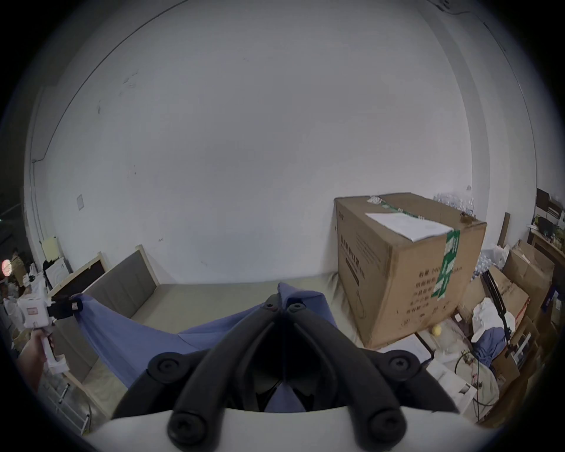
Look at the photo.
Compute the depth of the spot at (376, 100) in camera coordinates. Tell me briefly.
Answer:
71.0 centimeters from the camera.
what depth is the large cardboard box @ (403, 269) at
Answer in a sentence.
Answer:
That's 38.2 centimeters.
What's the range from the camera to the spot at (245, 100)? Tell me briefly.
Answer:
75.8 centimeters from the camera.
